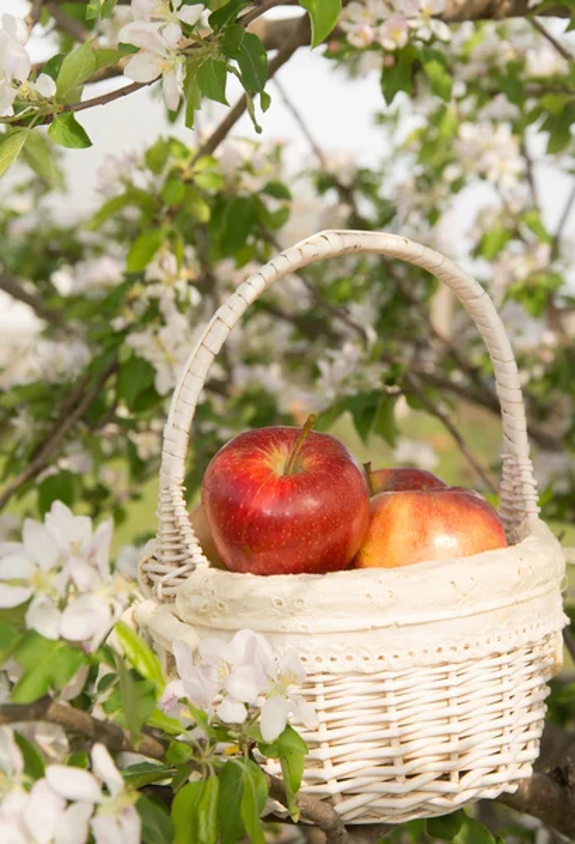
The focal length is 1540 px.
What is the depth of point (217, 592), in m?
0.687
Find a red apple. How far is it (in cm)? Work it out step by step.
Location: (286, 502)
Opposite edges: (201, 491), (369, 514)
Apparent size = √((369 - 201)² + (514 - 491)²) = 170 px
Physical size ≈ 8.1 cm
Distance = focal length · physical size / apparent size = 1540 · 8.1 / 170 = 73.4 cm
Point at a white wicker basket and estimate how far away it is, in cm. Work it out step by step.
Location: (385, 632)
Opposite edges: (259, 273), (457, 805)
Apparent size = √((457 - 259)² + (805 - 273)²) = 568 px
Physical size ≈ 25.5 cm
Distance = focal length · physical size / apparent size = 1540 · 25.5 / 568 = 69.1 cm
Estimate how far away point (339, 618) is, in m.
0.677
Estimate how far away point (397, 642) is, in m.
0.681
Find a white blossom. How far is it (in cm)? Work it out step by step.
Location: (239, 682)
Opposite edges: (176, 667), (314, 709)
Apparent size = √((314 - 176)² + (709 - 667)²) = 144 px
Physical size ≈ 5.6 cm
Distance = focal length · physical size / apparent size = 1540 · 5.6 / 144 = 59.9 cm
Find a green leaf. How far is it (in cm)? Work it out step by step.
Location: (288, 763)
Opposite edges: (286, 727), (295, 820)
Apparent size = √((295 - 286)² + (820 - 727)²) = 93 px
Physical size ≈ 3.6 cm
Distance = focal length · physical size / apparent size = 1540 · 3.6 / 93 = 59.6 cm
